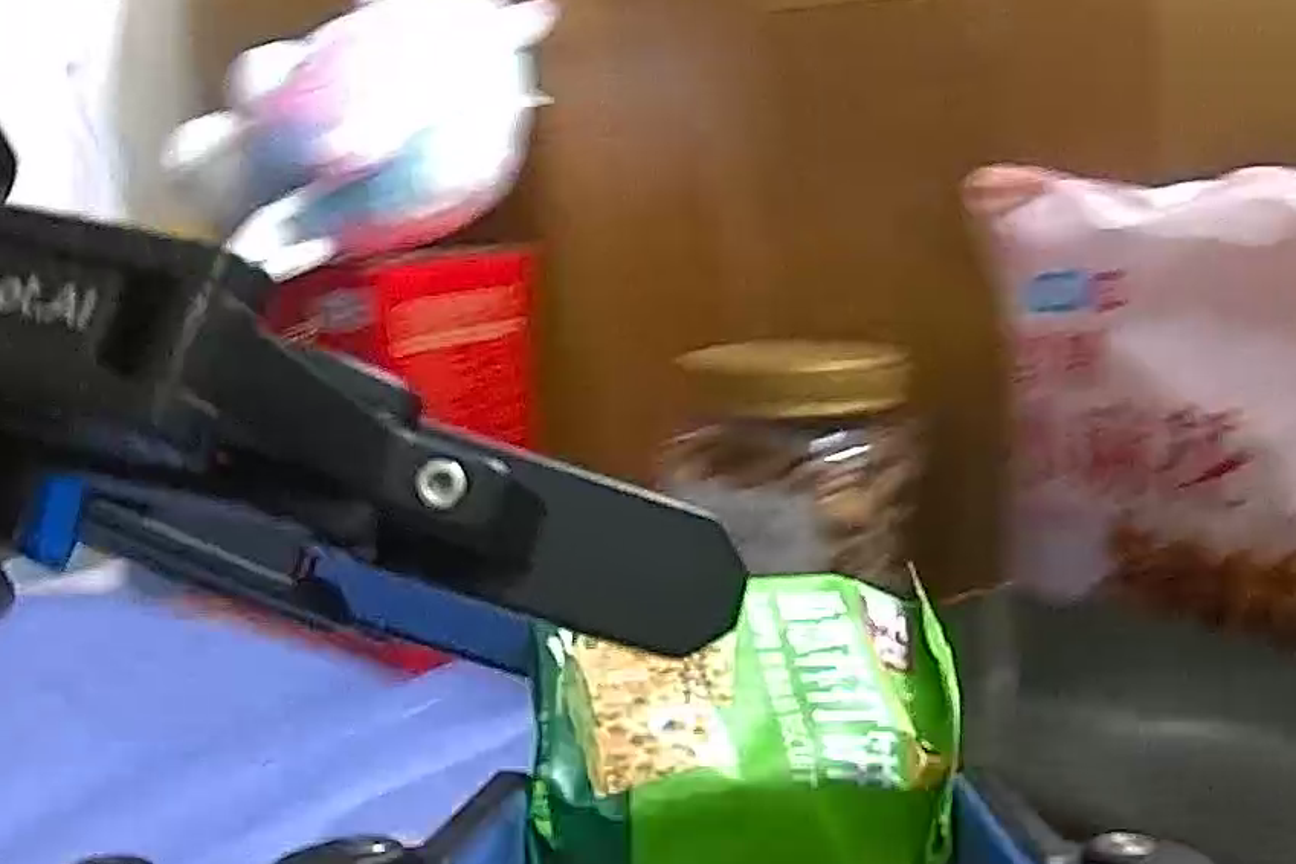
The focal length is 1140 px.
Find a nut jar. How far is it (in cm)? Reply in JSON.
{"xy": [799, 444], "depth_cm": 42.9}
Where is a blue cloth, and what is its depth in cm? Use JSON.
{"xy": [205, 747], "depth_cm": 42.2}
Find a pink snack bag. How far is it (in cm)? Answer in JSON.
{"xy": [1283, 388], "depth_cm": 33.7}
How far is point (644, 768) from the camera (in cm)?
13.5
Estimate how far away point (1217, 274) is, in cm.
34.9
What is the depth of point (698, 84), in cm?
50.8
